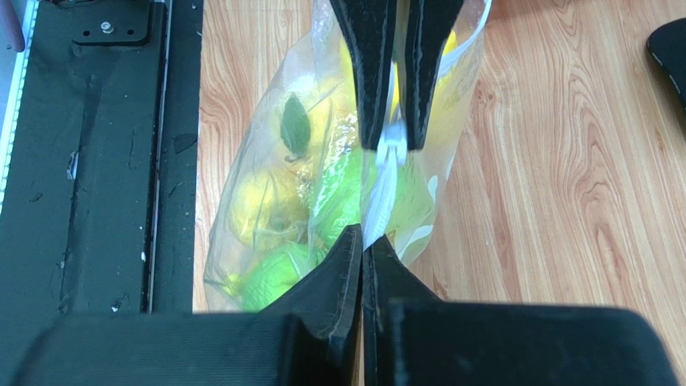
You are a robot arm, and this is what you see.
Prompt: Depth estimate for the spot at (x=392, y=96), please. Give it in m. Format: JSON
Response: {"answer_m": 0.126}

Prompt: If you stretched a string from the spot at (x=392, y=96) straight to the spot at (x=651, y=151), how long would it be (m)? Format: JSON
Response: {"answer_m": 0.398}

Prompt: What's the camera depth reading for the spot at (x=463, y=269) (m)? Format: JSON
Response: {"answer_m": 0.366}

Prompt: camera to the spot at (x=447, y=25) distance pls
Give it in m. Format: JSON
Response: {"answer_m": 0.102}

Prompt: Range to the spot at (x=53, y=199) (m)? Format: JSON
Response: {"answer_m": 0.371}

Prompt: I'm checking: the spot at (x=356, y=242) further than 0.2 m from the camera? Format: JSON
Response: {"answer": false}

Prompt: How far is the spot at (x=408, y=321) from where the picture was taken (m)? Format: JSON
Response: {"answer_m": 0.034}

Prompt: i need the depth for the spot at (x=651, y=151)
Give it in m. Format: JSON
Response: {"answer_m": 0.403}

